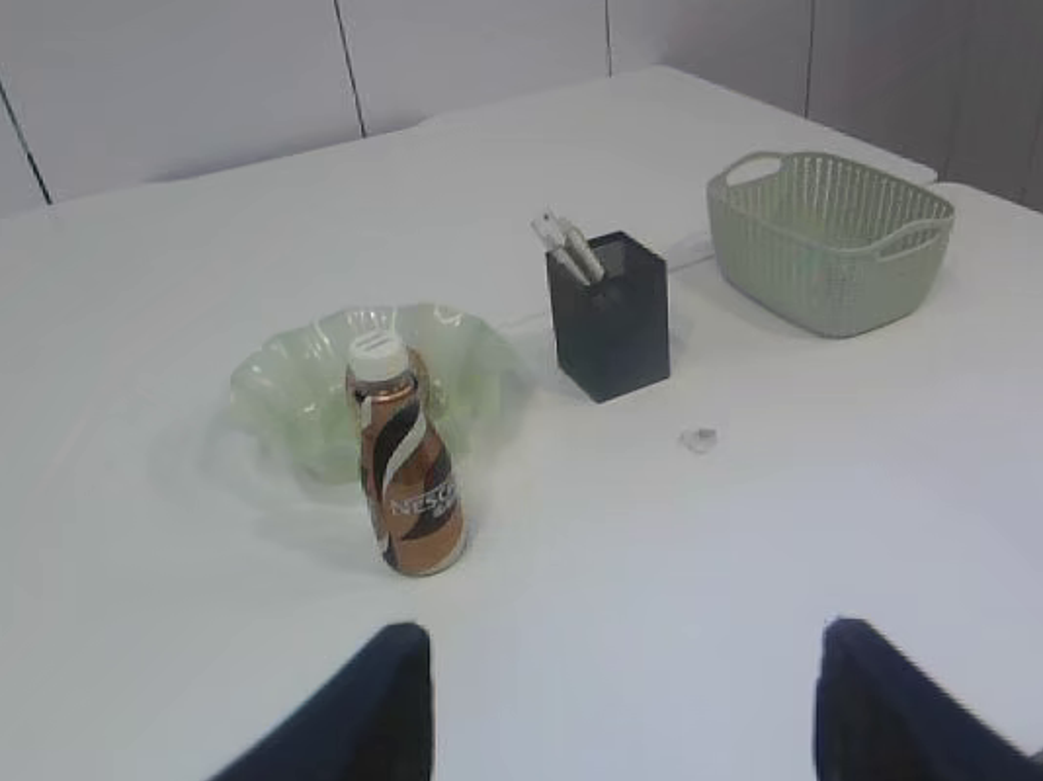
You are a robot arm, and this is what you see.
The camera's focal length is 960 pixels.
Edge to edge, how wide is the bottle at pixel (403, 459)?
5.0 centimeters

